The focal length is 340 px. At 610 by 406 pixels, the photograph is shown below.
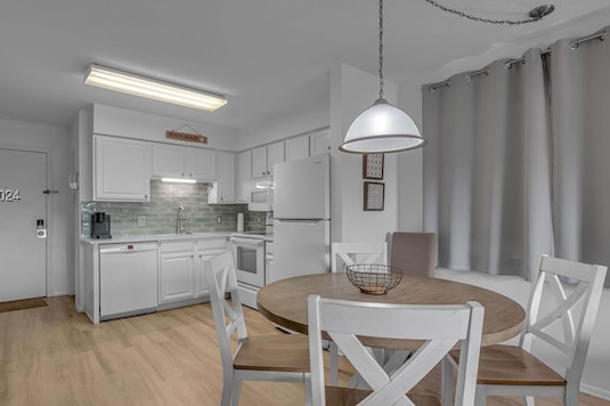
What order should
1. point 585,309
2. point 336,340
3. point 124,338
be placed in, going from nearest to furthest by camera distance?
1. point 336,340
2. point 585,309
3. point 124,338

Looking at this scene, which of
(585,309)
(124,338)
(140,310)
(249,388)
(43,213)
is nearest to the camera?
(585,309)

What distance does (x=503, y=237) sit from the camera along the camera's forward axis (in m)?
2.71

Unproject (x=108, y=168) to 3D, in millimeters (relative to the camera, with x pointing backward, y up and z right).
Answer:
(-3872, 399, -2244)

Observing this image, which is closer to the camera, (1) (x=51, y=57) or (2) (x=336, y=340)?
(2) (x=336, y=340)

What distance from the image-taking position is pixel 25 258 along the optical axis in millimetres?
4574

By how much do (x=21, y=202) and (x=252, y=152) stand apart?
3.17 m

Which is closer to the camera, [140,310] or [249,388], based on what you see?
[249,388]

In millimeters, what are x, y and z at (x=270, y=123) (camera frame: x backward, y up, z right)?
(-4530, 1050, -457)

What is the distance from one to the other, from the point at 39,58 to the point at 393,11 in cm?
273

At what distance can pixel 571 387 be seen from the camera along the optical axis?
146 cm

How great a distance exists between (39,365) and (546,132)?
13.6 ft

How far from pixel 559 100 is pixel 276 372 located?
8.16ft

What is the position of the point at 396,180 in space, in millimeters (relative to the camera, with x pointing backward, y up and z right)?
(-3501, 226, 918)

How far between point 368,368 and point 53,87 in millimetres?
3879

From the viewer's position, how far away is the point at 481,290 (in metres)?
1.82

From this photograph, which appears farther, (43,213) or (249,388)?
(43,213)

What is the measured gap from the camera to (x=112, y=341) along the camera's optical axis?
3143 millimetres

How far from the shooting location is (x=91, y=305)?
3.73m

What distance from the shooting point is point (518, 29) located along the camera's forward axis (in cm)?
244

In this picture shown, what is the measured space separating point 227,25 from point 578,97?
237 cm

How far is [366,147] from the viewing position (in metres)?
2.02

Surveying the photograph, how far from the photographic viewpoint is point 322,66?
2.98 meters
